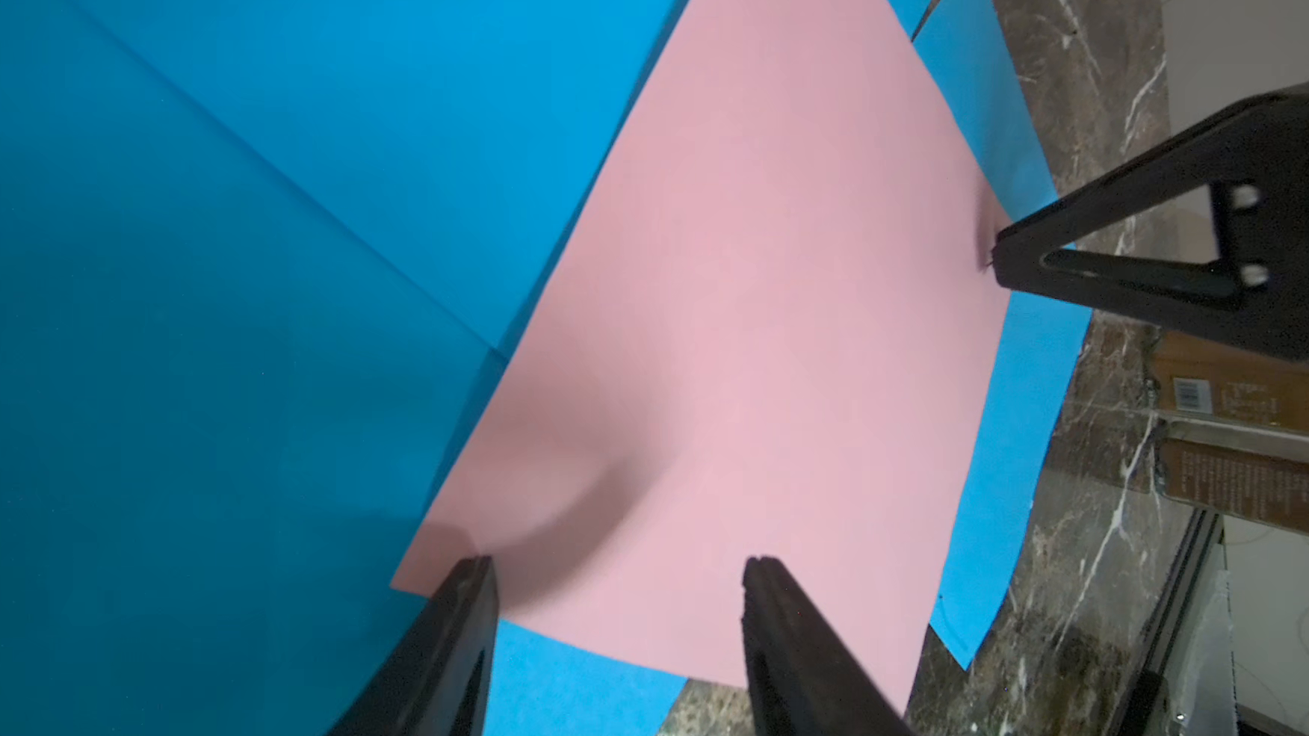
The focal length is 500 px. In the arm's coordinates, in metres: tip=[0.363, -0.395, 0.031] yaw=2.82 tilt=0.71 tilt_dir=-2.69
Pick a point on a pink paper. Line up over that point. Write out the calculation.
Pink paper: pixel (740, 398)
Spot straight below the gripper: (579, 547)
Gap right in the image ≈ 0.046 m
Gap up in the image ≈ 0.026 m
Image right, in the arm's axes = (cos(yaw), sin(yaw)) = (cos(2.82), sin(2.82)) = (-0.949, 0.316)
Image up, in the arm's axes = (-sin(yaw), cos(yaw)) = (-0.316, -0.949)
Move = gap right · image right + gap up · image up = 0.046 · (-0.949, 0.316) + 0.026 · (-0.316, -0.949) = (-0.052, -0.010) m
Goal = tip + move = (0.363, -0.395) + (-0.052, -0.010) = (0.311, -0.405) m
Length of the move = √((-0.052)² + (-0.010)²) = 0.053 m
Lined up before the move (within 0.02 m)? 0.053 ≥ 0.02, so no
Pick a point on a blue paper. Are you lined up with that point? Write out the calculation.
Blue paper: pixel (959, 40)
Spot straight below the gripper: (579, 547)
Gap right in the image ≈ 0.159 m
Gap up in the image ≈ 0.140 m
Image right, in the arm's axes = (cos(yaw), sin(yaw)) = (cos(2.82), sin(2.82)) = (-0.949, 0.316)
Image up, in the arm's axes = (-sin(yaw), cos(yaw)) = (-0.316, -0.949)
Move = gap right · image right + gap up · image up = 0.159 · (-0.949, 0.316) + 0.140 · (-0.316, -0.949) = (-0.195, -0.083) m
Goal = tip + move = (0.363, -0.395) + (-0.195, -0.083) = (0.168, -0.478) m
Length of the move = √((-0.195)² + (-0.083)²) = 0.212 m
Lined up (within 0.02 m)? 0.212 ≥ 0.02, so no
